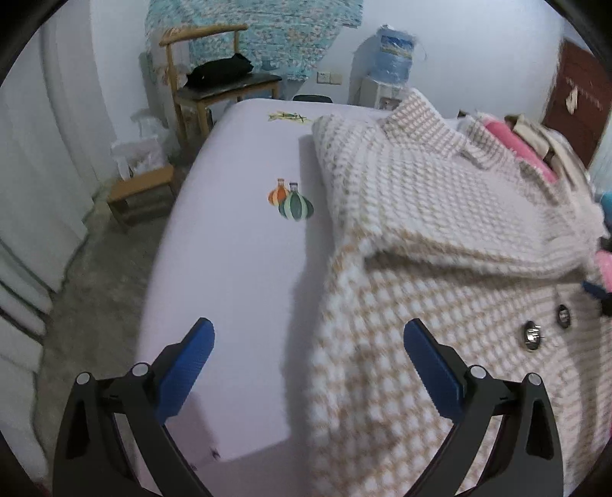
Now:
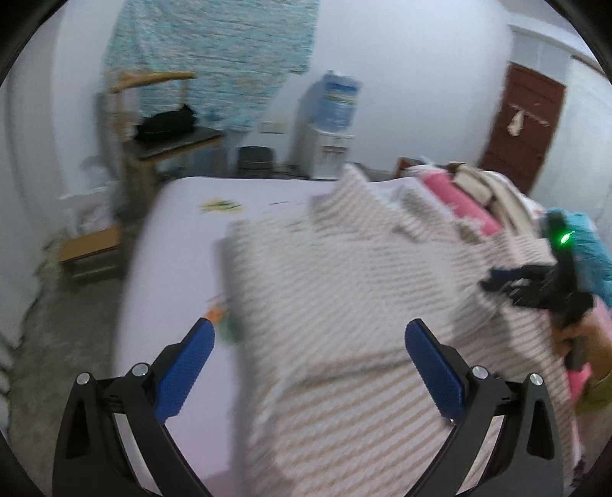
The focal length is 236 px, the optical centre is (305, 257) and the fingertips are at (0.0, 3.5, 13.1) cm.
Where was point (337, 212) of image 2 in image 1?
[406, 125]
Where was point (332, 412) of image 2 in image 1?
[417, 293]
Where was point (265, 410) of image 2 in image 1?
[347, 268]
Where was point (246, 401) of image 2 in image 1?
[324, 262]
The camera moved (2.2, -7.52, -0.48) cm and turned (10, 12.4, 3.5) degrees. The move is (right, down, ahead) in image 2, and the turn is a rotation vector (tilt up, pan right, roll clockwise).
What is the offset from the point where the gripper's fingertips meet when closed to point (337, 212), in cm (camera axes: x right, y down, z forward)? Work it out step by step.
Same point in image 1: (406, 125)
Lens distortion: too large to triangulate
Depth by eye ≈ 32.6 cm
Right of the camera = (x - centre x) · depth / focal length = (337 - 305) · 32.6 / 236 = 4.4 cm
Down from the camera = (y - centre y) · depth / focal length = (212 - 257) · 32.6 / 236 = -6.2 cm
Offset = (right, down, depth) - fingertips = (4.4, -6.2, 32.6) - (0.0, 3.5, 13.1) = (4.4, -9.7, 19.5) cm
Would the fingertips close on that exact spot? no
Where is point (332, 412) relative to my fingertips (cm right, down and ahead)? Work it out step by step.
Same point in image 1: (417, 293)
Lens distortion: too large to triangulate
Depth by eye ≈ 15.7 cm
Right of the camera ≈ 2.1 cm
Down from the camera ≈ 12.3 cm
Offset = (right, down, depth) - fingertips = (2.1, 12.3, 15.7) - (0.0, 3.5, 13.1) = (2.1, 8.8, 2.6) cm
Would the fingertips close on that exact spot? no
